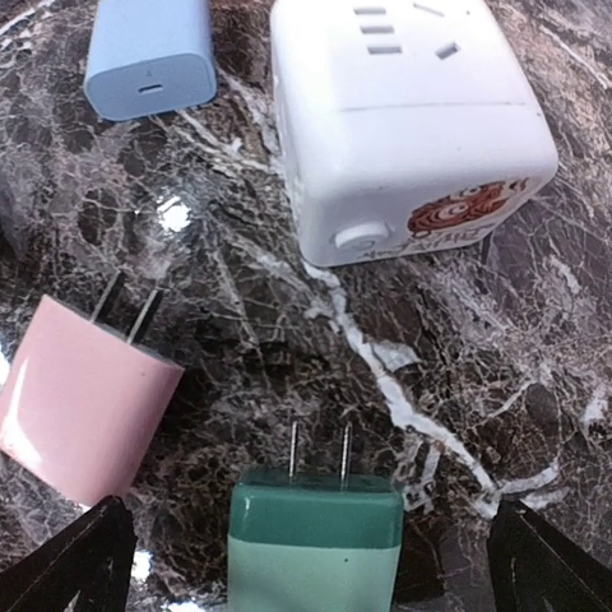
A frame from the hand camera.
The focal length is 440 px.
Query: Suppose the small blue charger located at [152, 50] and the white cube socket were shifted, keeping their distances from the camera, so it looked straight through both. Which would be in front, the small blue charger located at [152, 50] or the white cube socket?
Result: the white cube socket
Query: Which way, right or left in the camera view, would the white cube socket need to slide to close the horizontal gap with the small blue charger located at [152, 50]?
Result: left
Query: To keep clear of the small blue charger located at [152, 50], which way should the gripper head, left or right, from the camera's view?
Result: right
Query: After turning the printed photo 360 degrees, which side of the pink charger located at [84, 398] is the green plug on, left or right?
Result: right
Query: A scan reads the image's pixels row by row starting from the bottom. Which does it reach first, the green plug or the small blue charger located at [152, 50]?
Result: the green plug
Query: Sliding the camera sideways to centre the white cube socket, which way should it move, right or left?
Result: right
